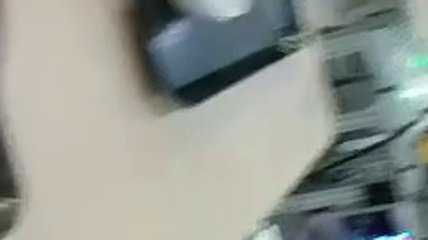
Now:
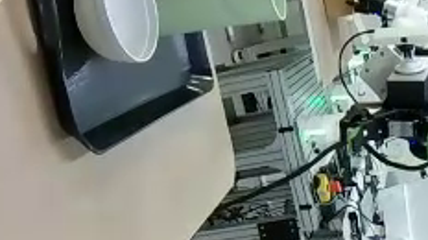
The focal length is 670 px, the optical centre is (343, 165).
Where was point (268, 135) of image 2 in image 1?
[372, 96]
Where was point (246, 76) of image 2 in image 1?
[350, 36]
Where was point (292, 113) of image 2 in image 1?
[394, 72]
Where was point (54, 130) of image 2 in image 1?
[143, 87]
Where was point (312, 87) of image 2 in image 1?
[414, 46]
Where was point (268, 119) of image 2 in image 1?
[371, 79]
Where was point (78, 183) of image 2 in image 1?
[169, 139]
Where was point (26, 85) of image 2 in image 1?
[115, 43]
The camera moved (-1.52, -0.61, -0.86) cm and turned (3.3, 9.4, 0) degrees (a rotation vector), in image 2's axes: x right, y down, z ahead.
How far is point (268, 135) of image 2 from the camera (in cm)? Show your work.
Match in image 1: (372, 96)
Lens distortion: small
Corrected for the turn = (372, 96) rotated by (-3.3, -9.4, 0) degrees = (262, 135)
Shift in x = 262 - 268 = -6 px, too small to triangulate
Depth ≈ 246.1 cm
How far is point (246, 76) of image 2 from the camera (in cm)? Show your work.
Match in image 1: (350, 36)
Lens distortion: small
Corrected for the turn = (350, 36) rotated by (-3.3, -9.4, 0) degrees = (240, 74)
Shift in x = 240 - 246 = -6 px, too small to triangulate
Depth ≈ 250.9 cm
